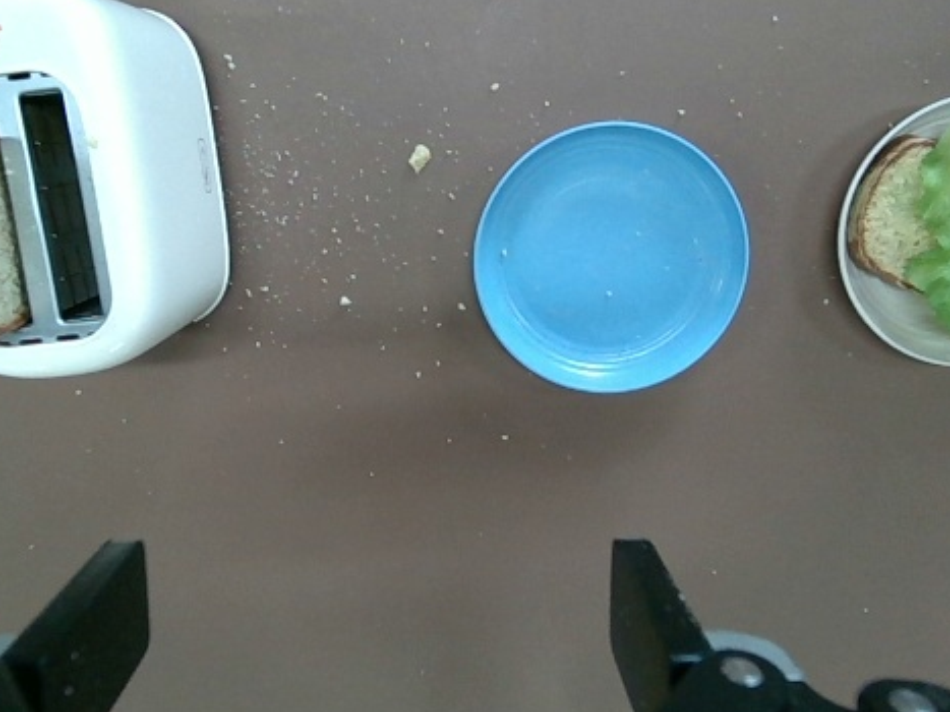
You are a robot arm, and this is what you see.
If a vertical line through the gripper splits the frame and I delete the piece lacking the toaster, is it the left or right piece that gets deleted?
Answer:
Right.
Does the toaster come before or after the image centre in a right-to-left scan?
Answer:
After.
